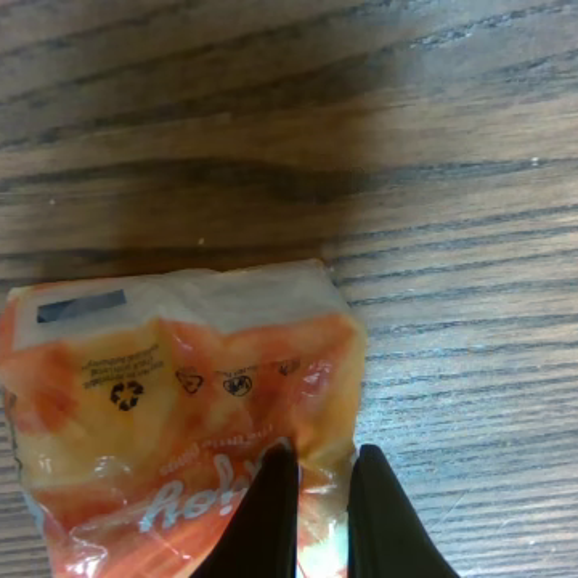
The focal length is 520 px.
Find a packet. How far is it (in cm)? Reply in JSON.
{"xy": [179, 370], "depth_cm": 8.3}
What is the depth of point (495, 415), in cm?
10.8
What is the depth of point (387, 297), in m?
0.097
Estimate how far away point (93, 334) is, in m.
0.081
